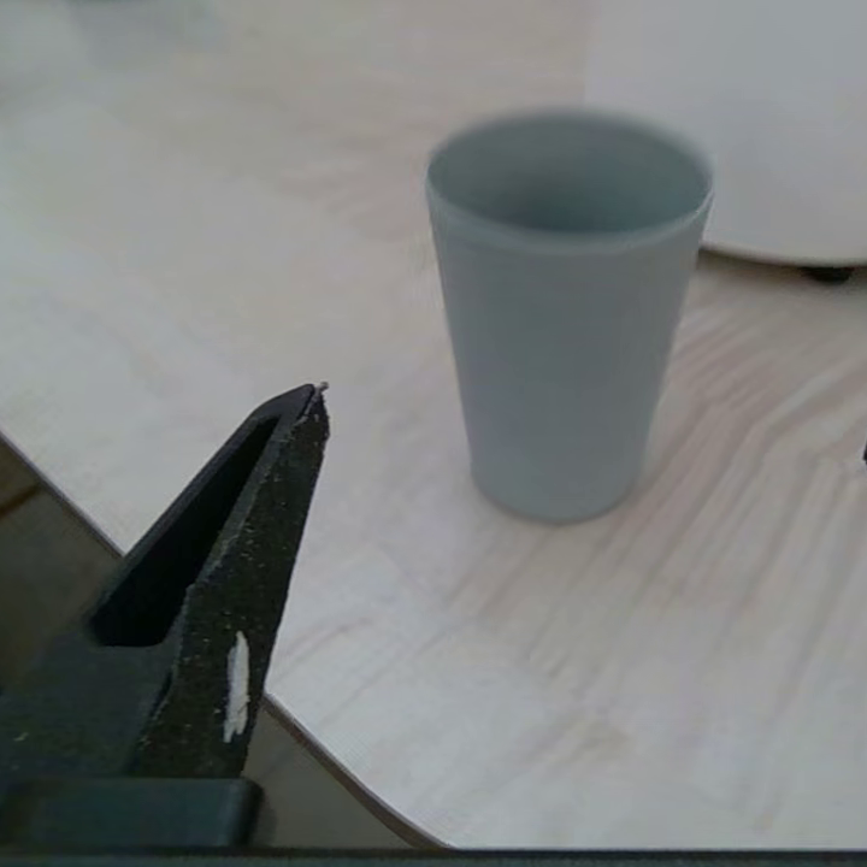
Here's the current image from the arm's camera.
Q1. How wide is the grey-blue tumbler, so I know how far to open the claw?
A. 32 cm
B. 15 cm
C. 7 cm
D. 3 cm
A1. C

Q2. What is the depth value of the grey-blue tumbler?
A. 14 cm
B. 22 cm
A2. B

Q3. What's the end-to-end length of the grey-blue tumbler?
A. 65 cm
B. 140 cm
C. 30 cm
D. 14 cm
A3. D

